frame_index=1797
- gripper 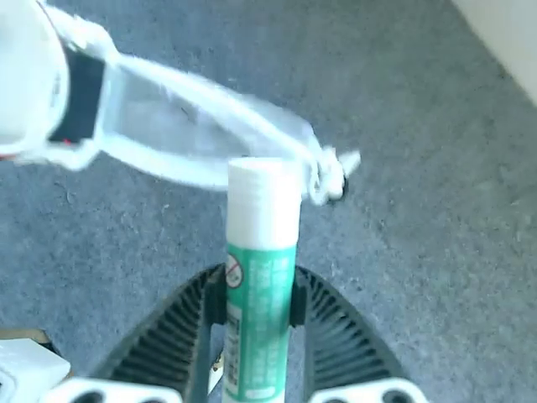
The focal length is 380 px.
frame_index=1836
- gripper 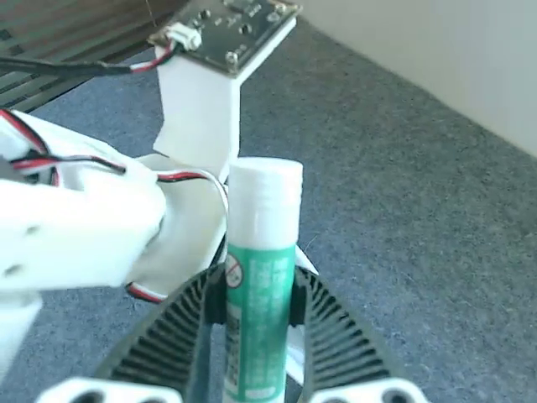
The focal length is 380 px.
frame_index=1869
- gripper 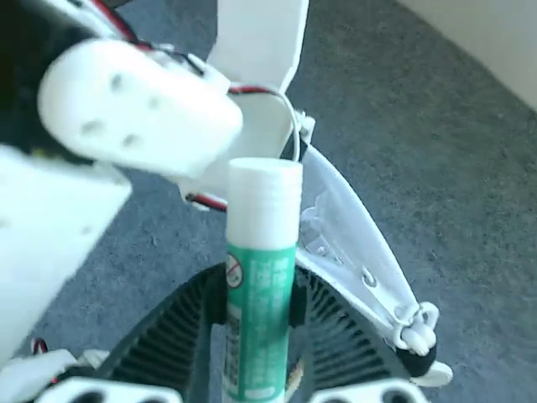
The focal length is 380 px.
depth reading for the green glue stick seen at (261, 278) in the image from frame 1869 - 10.8 cm
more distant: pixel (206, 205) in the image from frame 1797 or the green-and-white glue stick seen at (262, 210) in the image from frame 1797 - Pixel (206, 205) in the image from frame 1797
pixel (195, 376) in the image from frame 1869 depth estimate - 8.3 cm
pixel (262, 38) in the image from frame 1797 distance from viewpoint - 39.1 cm
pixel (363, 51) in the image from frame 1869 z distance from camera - 49.1 cm
